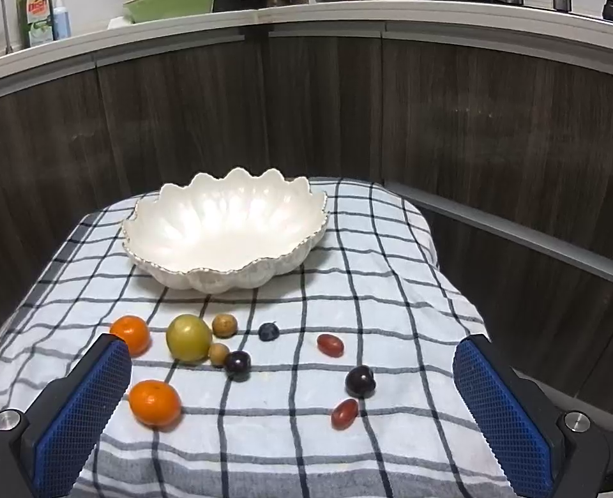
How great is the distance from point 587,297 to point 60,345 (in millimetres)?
835

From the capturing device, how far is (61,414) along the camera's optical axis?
6.9 cm

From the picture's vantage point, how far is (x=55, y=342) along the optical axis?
0.386 metres

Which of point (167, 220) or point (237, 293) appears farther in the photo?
point (167, 220)

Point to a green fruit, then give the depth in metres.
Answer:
[189, 338], 0.366 metres

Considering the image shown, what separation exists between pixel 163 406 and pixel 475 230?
64.6 centimetres

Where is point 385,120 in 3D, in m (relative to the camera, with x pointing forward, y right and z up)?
(0.774, 0.165, 0.262)

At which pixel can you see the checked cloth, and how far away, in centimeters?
[261,468], 27.6 centimeters

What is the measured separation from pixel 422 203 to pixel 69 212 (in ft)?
2.477

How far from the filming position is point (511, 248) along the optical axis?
68.4 cm

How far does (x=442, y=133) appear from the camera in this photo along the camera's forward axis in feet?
2.276

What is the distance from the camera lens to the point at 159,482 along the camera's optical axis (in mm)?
268

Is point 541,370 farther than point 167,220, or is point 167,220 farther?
point 541,370

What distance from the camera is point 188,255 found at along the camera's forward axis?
21.31 inches

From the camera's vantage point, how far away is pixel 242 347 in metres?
0.399

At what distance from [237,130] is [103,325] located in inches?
27.58

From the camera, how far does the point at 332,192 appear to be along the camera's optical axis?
689mm

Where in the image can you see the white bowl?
(226,229)

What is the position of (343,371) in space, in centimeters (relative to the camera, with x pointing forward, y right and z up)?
(36.4, 3.6, -11.7)

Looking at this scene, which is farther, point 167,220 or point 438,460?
point 167,220
